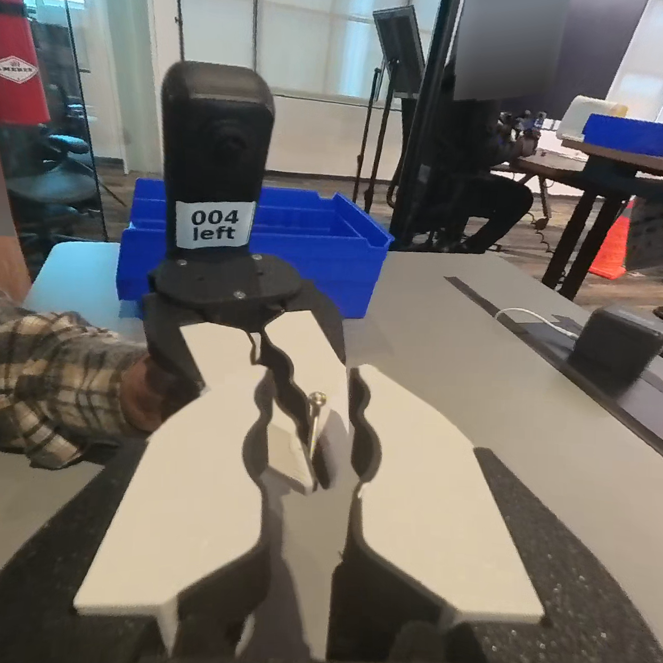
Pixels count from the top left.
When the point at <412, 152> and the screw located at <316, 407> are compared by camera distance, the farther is the point at <412, 152>.
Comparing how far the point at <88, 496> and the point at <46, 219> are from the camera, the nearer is the point at <88, 496>.
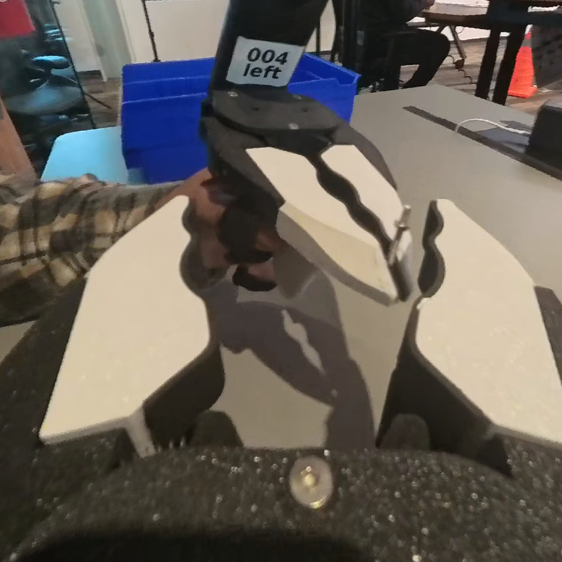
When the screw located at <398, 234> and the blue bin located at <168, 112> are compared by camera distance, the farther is the blue bin.
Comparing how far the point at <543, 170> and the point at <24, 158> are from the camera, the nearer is the point at <543, 170>.
